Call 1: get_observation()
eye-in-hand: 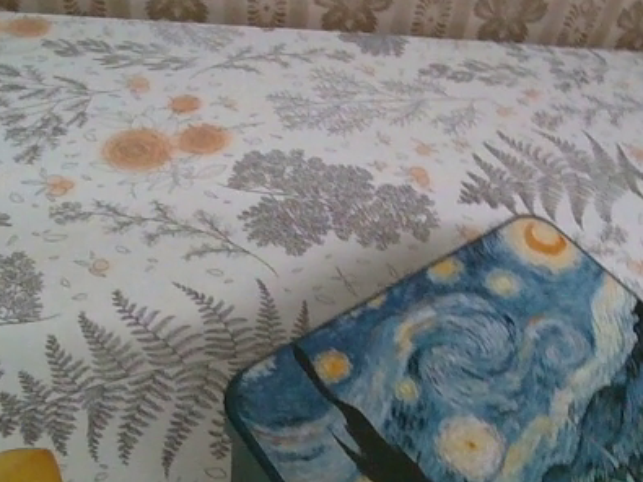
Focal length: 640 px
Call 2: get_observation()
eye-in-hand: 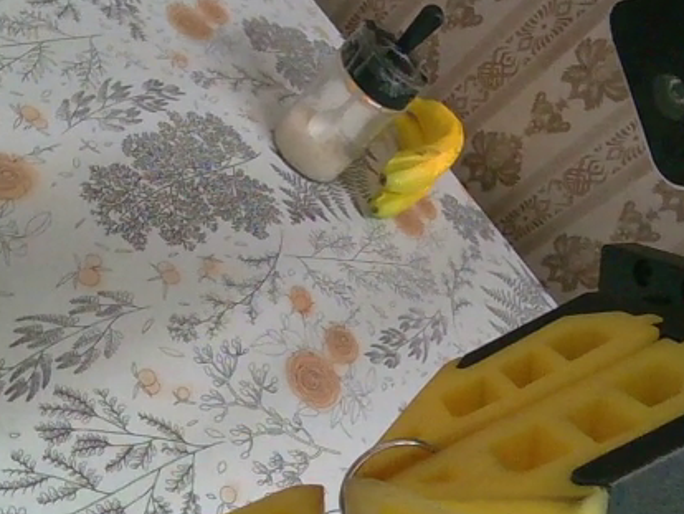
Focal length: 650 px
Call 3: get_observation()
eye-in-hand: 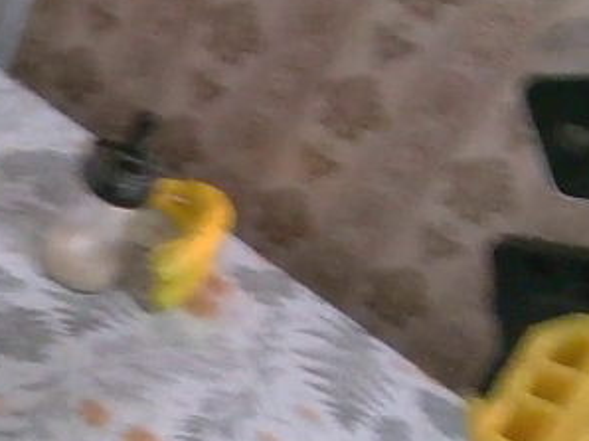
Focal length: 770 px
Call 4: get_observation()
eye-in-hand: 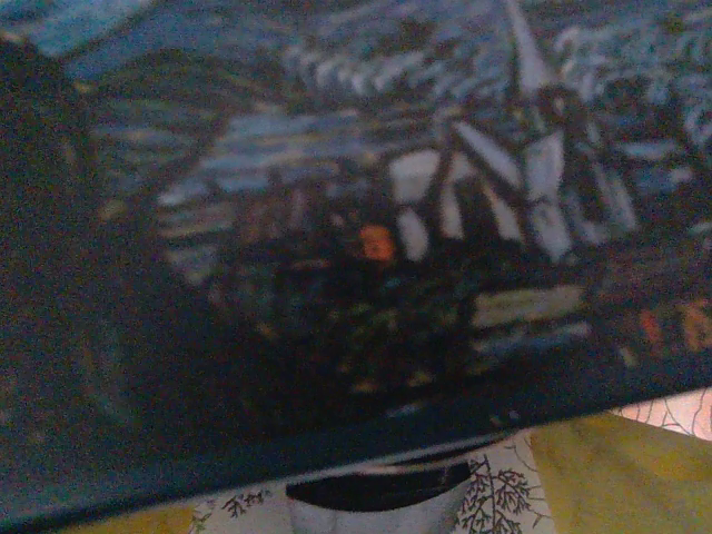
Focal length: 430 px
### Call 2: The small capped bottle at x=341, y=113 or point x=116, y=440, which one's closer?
Point x=116, y=440 is closer.

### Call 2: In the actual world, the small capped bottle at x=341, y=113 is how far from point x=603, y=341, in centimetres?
approx 35.5 cm

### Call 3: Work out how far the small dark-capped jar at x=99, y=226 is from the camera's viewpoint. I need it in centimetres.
It's 55.1 cm away.

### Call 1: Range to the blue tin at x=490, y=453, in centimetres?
21.2 cm.

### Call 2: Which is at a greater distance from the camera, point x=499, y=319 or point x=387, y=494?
Point x=499, y=319.

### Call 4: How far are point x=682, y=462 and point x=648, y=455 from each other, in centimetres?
Somewhere around 0.5 cm.

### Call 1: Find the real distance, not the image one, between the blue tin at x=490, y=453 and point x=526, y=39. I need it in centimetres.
46.2 cm or so.

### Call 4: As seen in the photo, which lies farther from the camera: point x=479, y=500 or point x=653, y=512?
Point x=479, y=500, by depth.

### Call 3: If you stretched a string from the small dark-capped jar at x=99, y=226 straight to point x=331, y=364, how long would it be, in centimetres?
Somewhere around 25.0 cm.

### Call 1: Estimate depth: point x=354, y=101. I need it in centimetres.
Approximately 46.6 cm.

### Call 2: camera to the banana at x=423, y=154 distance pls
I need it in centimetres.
I'd say 51.2 cm.

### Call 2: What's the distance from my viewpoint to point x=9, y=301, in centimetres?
29.0 cm or so.

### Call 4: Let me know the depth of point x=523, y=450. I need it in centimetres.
Point x=523, y=450 sits about 9.9 cm away.

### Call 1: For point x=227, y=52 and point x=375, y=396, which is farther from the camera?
It's point x=227, y=52.

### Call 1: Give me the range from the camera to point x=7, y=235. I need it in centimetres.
It's about 34.8 cm away.

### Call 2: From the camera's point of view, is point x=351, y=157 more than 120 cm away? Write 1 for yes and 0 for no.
0

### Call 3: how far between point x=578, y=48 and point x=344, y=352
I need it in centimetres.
Looks like 54.6 cm.

